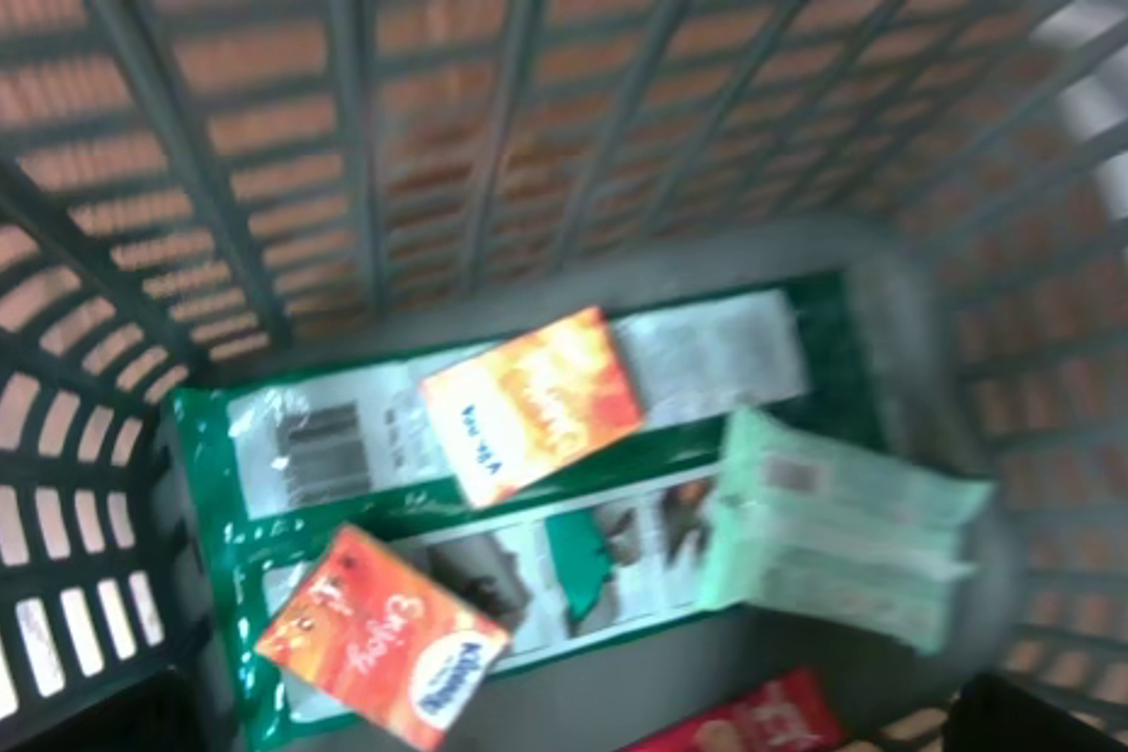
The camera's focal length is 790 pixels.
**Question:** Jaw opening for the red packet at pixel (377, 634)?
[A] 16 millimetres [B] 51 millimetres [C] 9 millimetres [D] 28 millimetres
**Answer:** B

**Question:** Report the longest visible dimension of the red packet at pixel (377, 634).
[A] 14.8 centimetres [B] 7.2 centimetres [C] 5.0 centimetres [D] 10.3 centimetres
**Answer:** B

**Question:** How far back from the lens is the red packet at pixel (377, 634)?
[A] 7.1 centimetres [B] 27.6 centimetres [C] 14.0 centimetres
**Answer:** B

